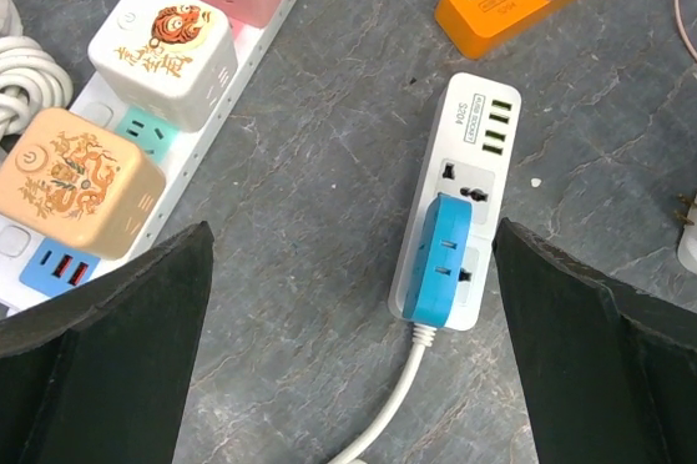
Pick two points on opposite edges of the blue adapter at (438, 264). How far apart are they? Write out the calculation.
True size ≈ 6.3 cm
Opposite edges: (425, 324), (453, 196)
Apparent size = √((453 - 425)² + (324 - 196)²) = 131 px
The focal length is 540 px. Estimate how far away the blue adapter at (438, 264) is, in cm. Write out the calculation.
Depth = focal length × true size / apparent size = 540 × 6.3 / 131 = 26.0 cm
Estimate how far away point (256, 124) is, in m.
0.360
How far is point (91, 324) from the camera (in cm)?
8.1
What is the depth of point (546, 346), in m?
0.110
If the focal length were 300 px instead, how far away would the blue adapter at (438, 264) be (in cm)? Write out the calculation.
Depth = focal length × true size / apparent size = 300 × 6.3 / 131 = 14.4 cm
